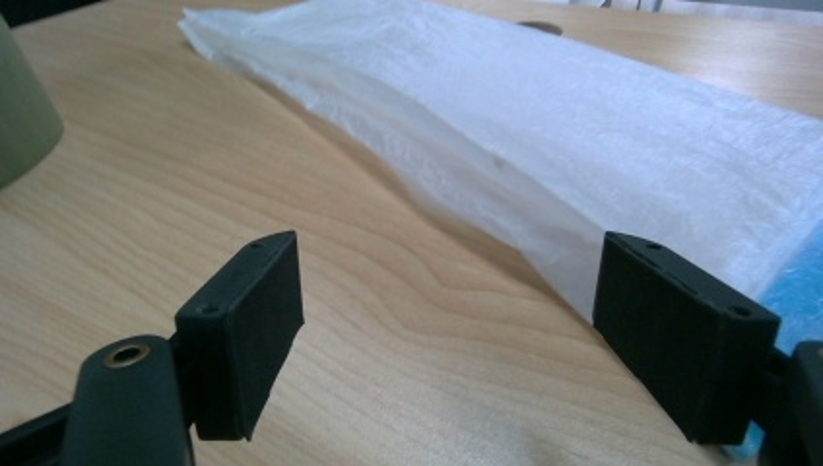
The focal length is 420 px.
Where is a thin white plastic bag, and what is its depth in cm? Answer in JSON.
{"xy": [561, 142], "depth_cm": 24.0}
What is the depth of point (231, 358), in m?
0.067
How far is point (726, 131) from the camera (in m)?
0.238
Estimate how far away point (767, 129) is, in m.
0.236
